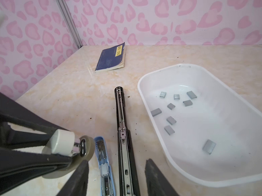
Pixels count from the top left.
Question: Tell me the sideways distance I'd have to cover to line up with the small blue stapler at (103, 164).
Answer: Left by 0.9 in.

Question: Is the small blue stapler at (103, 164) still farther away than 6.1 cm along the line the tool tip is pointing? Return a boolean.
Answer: True

